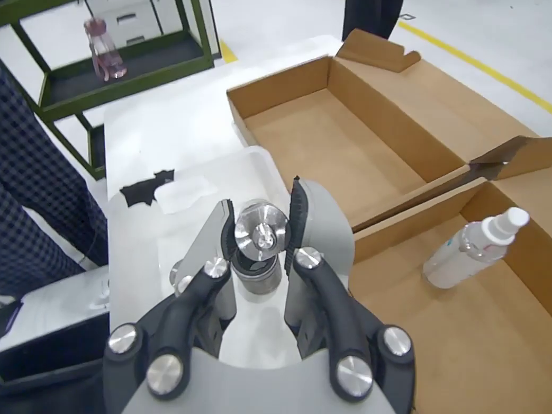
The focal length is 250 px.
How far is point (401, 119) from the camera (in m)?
0.363
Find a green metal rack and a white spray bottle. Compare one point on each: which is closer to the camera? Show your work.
Green metal rack: pixel (71, 89), depth ≈ 97.8 cm
White spray bottle: pixel (481, 243), depth ≈ 20.1 cm
Compare the depths: 20.1 < 97.8
Closer to the camera: white spray bottle
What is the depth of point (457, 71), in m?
1.538
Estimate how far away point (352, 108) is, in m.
0.457
